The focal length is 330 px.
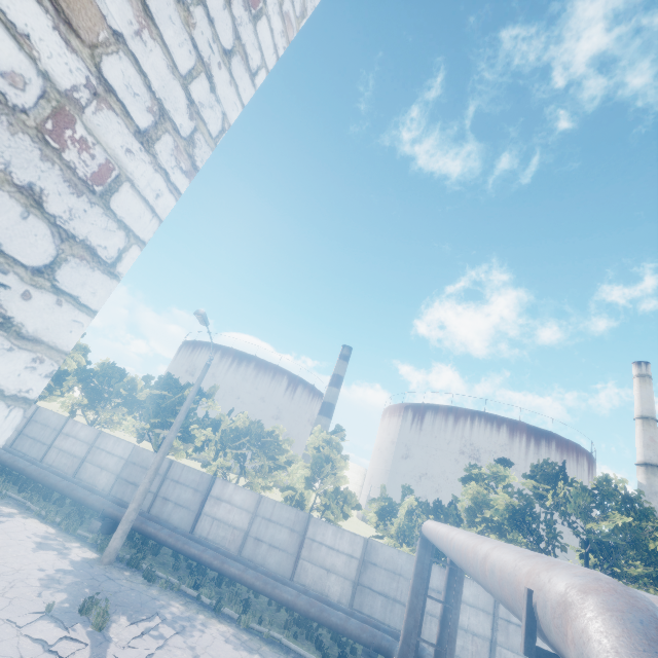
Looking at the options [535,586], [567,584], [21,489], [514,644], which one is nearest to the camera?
[567,584]

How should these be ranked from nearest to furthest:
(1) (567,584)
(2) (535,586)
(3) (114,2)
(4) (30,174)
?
1. (4) (30,174)
2. (3) (114,2)
3. (1) (567,584)
4. (2) (535,586)

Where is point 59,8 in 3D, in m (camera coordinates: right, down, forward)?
(-1.17, -1.39, 1.43)

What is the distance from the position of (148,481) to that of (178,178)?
15.3 m

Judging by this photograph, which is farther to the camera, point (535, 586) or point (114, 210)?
point (535, 586)

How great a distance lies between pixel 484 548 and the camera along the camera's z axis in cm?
387

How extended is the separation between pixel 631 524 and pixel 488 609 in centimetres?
703

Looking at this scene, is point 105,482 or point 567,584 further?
point 105,482

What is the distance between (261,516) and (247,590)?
9.95ft

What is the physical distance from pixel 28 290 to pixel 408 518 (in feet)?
67.8

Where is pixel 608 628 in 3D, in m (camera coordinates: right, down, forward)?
(1.41, 1.51, 1.66)

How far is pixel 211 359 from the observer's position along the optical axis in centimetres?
1628

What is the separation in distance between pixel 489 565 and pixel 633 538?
17.8m

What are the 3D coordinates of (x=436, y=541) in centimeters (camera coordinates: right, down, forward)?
(245, 483, 749)

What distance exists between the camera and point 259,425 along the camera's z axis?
22.0m

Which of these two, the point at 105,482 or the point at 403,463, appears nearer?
the point at 105,482

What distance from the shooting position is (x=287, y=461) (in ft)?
76.7

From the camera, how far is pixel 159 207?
2.12m

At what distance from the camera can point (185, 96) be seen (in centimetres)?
213

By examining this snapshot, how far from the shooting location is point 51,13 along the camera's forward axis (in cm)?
141

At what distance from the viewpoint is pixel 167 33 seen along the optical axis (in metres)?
1.92

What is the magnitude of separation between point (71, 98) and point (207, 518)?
20051 millimetres

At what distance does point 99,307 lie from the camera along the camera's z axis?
187cm
